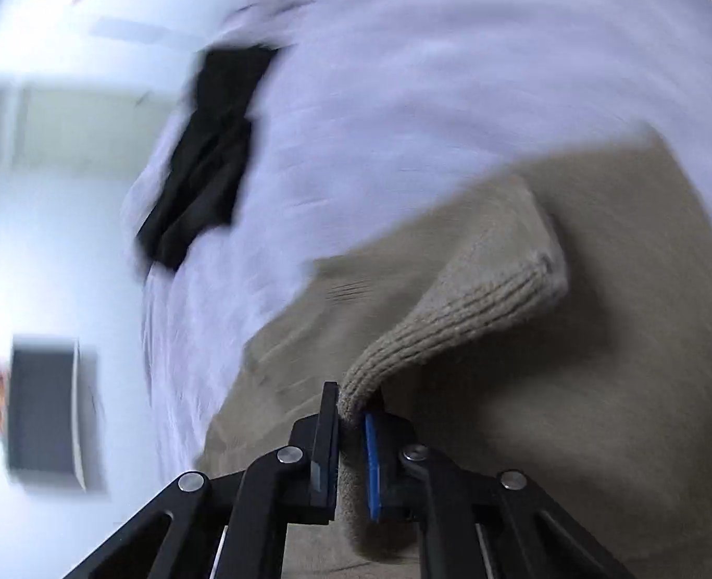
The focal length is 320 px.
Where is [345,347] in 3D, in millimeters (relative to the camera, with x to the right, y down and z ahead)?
(-6, 35, 194)

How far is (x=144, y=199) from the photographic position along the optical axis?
0.681 meters

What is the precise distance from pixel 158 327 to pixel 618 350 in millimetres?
821

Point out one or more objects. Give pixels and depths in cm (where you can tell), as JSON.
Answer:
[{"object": "sweater", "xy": [615, 372], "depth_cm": 8.9}, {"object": "dark box", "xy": [44, 414]}]

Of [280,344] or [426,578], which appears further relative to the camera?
[280,344]

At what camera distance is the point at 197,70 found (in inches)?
17.62

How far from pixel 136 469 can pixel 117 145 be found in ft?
7.595

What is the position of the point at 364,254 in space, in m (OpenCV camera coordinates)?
(0.005, -0.020, 0.188)

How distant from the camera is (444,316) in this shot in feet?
0.320

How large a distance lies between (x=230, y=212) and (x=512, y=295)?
37.9 cm

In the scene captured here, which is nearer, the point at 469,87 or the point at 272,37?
the point at 469,87

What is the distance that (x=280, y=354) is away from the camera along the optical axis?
0.790ft

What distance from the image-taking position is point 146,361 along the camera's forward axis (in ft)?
2.636

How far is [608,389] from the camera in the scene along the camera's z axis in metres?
0.090

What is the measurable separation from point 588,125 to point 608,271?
2.99 inches

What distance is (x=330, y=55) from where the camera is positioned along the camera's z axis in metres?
0.281

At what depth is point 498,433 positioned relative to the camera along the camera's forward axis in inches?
4.76

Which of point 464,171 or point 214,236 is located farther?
point 214,236
